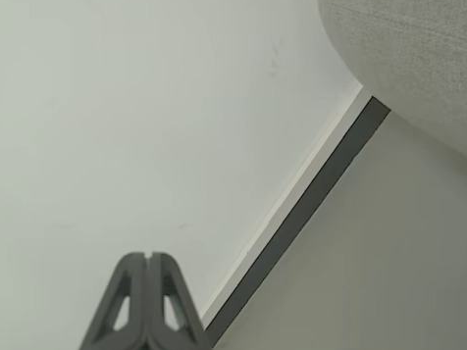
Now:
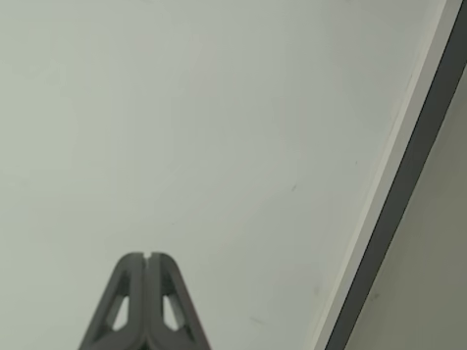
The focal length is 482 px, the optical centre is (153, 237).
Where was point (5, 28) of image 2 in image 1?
out of view
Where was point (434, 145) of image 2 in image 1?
[307, 224]
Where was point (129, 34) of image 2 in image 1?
[74, 33]
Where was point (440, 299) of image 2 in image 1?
out of view
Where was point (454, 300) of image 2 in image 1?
out of view
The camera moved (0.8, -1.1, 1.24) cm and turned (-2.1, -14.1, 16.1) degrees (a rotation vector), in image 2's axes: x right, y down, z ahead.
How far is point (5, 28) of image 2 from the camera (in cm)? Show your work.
Match in image 1: out of view, so can't triangulate
Depth by eye ~ 60.0 cm
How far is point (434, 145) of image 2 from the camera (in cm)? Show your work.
Match in image 1: (307, 224)
Lens distortion: small
Corrected for the turn = (307, 224) rotated by (2.1, 14.1, -16.1) degrees = (437, 138)
Shift in y = 138 - 145 = -7 px, too small to triangulate
Depth by eye ~ 72.3 cm
